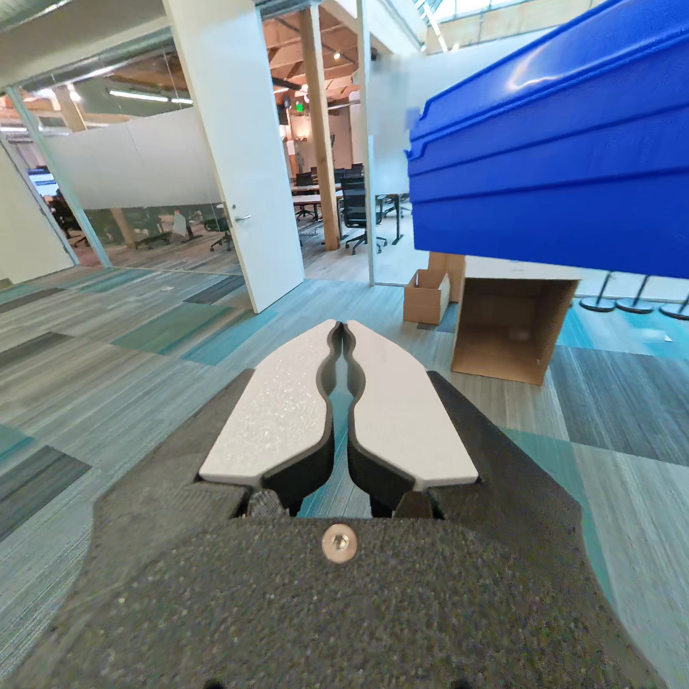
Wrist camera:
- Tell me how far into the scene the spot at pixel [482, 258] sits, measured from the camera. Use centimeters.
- Measured from the camera, the spot at pixel [482, 258] is 178.4cm away.
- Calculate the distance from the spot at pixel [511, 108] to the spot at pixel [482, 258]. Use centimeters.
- The direct distance between the spot at pixel [511, 108] and the spot at pixel [482, 258] works out to 180.4cm.
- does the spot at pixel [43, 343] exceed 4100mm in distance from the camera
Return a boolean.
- false
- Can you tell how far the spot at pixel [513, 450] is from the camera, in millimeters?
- From the lens, the spot at pixel [513, 450] is about 70mm away.
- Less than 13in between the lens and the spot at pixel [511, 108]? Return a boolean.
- true
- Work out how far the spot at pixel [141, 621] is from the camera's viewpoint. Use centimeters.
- The camera sees the spot at pixel [141, 621] at a depth of 4.0cm.
